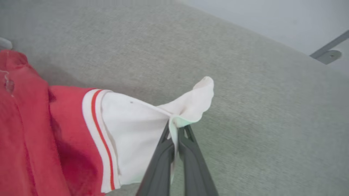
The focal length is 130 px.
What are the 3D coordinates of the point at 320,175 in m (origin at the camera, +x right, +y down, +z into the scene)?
(0.195, 0.105, 0.170)

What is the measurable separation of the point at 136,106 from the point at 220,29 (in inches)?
7.84

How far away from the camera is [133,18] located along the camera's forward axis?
0.710ft

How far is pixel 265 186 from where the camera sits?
0.523 ft

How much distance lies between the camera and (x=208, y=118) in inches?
6.87

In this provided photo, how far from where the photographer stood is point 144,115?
118 mm

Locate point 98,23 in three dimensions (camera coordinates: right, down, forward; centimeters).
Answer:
(-11.9, -11.6, 20.7)

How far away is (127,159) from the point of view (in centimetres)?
12.6

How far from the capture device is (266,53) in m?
0.220

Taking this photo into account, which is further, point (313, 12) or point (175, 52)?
point (313, 12)

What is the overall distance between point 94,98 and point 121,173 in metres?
0.075

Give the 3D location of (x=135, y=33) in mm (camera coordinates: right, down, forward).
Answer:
(-60, -99, 206)

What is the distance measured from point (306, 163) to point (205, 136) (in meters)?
0.142

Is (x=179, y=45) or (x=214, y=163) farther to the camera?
(x=179, y=45)

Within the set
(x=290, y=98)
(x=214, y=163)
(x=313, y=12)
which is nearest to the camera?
(x=214, y=163)

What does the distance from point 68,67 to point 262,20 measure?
0.424 m

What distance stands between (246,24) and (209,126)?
330 millimetres

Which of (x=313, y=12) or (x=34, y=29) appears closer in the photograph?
(x=34, y=29)

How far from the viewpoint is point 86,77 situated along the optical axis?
0.585 feet

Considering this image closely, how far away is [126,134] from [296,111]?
0.757ft

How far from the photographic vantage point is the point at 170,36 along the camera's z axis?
210 mm

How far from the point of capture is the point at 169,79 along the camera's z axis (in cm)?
18.6

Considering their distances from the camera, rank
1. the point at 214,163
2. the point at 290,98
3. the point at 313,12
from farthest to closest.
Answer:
the point at 313,12
the point at 290,98
the point at 214,163
